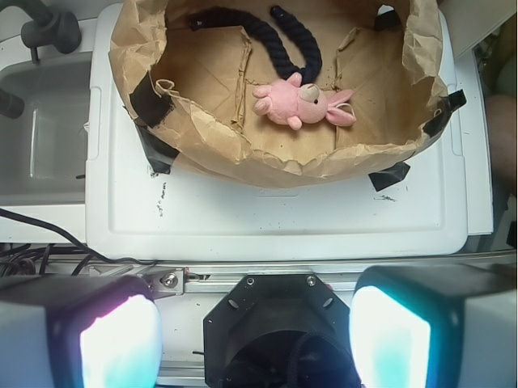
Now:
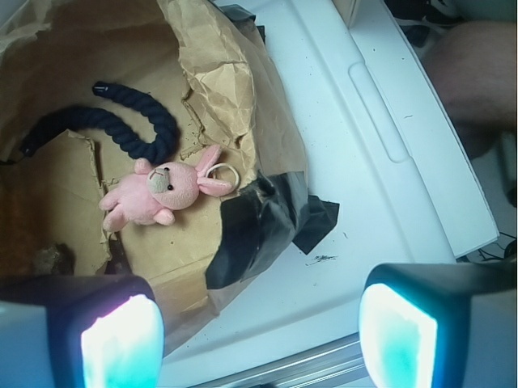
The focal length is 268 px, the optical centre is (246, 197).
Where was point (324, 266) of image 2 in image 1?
[386, 204]
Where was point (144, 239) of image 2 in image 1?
[261, 134]
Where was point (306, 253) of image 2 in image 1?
[377, 190]
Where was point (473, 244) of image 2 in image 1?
[478, 229]
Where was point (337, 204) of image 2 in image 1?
[409, 167]
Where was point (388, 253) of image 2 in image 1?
[429, 211]
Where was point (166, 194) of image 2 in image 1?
[310, 104]
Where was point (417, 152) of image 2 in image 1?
[465, 156]
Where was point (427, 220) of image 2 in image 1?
[459, 200]
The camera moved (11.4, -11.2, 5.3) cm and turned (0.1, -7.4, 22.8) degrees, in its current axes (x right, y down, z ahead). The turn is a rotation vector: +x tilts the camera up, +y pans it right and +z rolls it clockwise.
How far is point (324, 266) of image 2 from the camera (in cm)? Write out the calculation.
Match in image 1: (386, 204)
Lens distortion: small
Corrected for the turn = (386, 204) rotated by (-0.1, 7.4, -22.8) degrees = (424, 139)
Parallax in y = 139 - 266 = -127 px
Pixels from centre = 139 - 197 = -58 px
Depth = (focal length * move down - pixels from centre * move ahead) / parallax = (268 * (-11.2) - (-58) * 5.3) / (-127) = (-3001.6 - (-307.4)) / (-127) = -2694.2 / (-127) = 21.2 cm
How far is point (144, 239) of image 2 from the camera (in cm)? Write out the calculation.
Match in image 1: (261, 134)
Lens distortion: small
Corrected for the turn = (261, 134) rotated by (-0.1, 7.4, -22.8) degrees = (269, 126)
Parallax in x = 269 - 144 = 125 px
Pixels from centre = 269 - 246 = 23 px
Depth = (focal length * move right - pixels from centre * move ahead) / parallax = (268 * 11.4 - 23 * 5.3) / 125 = (3055.2 - 121.9) / 125 = 2933.3 / 125 = 23.5 cm
